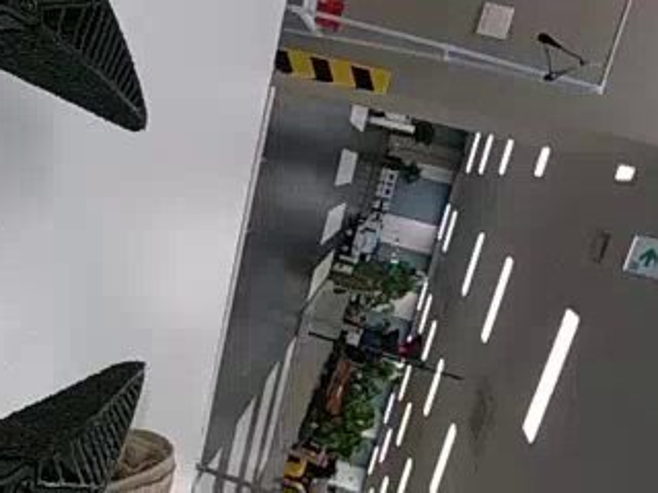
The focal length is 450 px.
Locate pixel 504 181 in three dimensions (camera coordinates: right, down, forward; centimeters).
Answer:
(308.0, -113.9, 781.1)

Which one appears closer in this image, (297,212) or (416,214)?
(297,212)

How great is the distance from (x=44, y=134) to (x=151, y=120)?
3.49 inches

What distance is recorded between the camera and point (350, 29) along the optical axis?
1.849 m

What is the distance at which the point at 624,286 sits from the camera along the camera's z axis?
3192 mm

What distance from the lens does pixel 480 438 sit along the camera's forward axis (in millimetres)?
5352

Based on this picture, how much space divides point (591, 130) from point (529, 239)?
4.123 m

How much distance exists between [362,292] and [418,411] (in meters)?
2.499

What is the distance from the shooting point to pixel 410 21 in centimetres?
185.7

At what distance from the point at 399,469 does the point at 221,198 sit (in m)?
8.979

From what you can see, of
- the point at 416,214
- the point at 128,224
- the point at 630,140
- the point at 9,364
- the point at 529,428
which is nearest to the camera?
the point at 9,364

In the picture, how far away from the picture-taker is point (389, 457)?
9.135 meters

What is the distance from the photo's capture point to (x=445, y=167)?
496.46 inches

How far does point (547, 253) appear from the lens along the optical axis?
4.874 m

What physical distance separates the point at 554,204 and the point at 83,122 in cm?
555.8

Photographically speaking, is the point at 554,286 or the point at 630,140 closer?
the point at 630,140

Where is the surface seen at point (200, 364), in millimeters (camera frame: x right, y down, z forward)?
(-148, 136, 512)

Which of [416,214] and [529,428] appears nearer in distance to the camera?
[529,428]

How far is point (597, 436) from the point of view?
301.9cm

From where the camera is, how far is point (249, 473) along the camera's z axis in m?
5.684

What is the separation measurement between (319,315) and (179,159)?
25.285 feet

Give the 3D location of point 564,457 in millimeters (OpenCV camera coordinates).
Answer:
(1776, 1591, 3352)

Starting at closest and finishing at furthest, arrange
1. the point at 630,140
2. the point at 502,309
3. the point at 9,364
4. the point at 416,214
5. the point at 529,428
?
the point at 9,364 → the point at 630,140 → the point at 529,428 → the point at 502,309 → the point at 416,214
